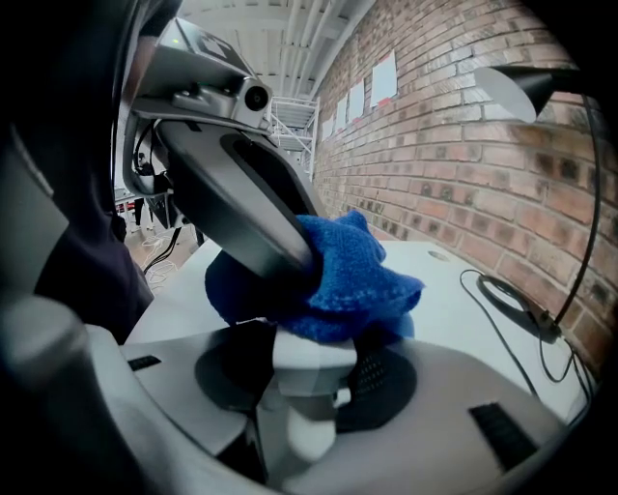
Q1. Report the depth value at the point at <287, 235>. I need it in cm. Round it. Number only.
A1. 6

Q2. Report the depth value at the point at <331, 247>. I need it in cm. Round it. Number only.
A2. 7

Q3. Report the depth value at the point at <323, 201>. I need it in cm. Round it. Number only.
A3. 146

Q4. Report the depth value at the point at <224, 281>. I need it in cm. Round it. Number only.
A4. 8

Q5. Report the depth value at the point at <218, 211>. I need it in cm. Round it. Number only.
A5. 6

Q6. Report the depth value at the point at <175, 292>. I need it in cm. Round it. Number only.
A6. 12

